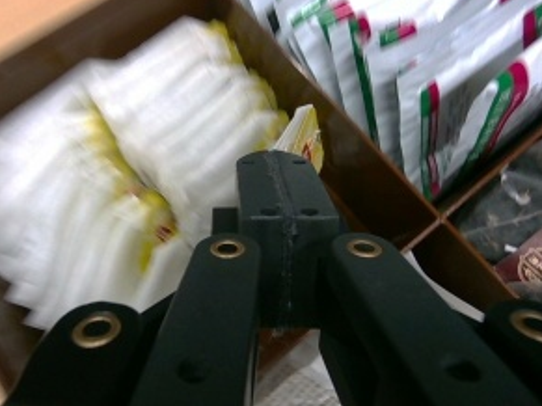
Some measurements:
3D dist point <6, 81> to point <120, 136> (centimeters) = 4
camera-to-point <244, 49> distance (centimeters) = 16
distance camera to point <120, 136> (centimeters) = 14
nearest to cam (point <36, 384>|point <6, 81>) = point <36, 384>
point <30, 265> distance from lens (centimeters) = 13
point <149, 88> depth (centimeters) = 15
